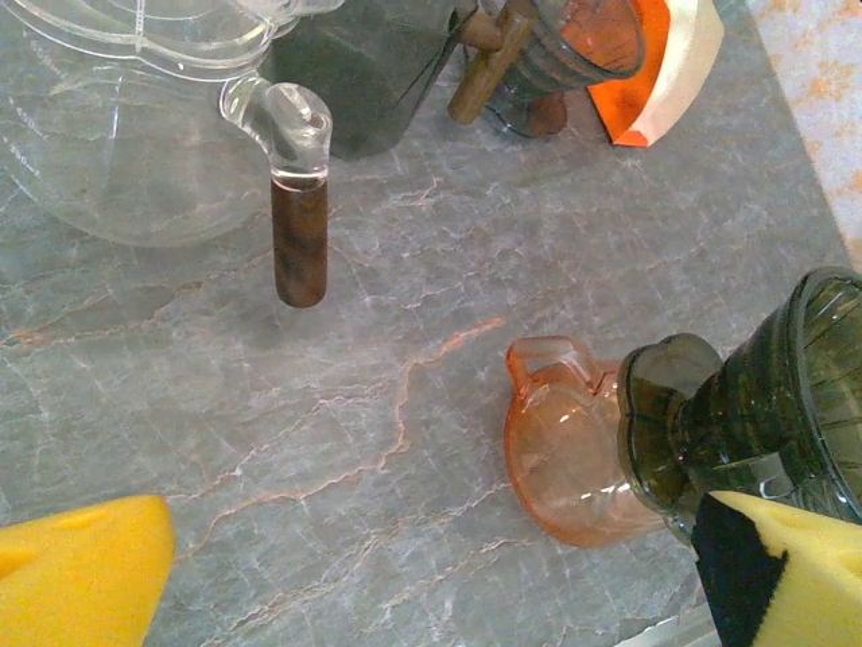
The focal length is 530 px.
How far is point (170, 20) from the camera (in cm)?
15.0
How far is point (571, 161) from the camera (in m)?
0.412
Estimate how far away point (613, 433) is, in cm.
23.7
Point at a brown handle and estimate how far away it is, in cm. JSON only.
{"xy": [299, 243], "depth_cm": 20.4}
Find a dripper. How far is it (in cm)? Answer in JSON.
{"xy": [773, 403], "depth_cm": 16.7}
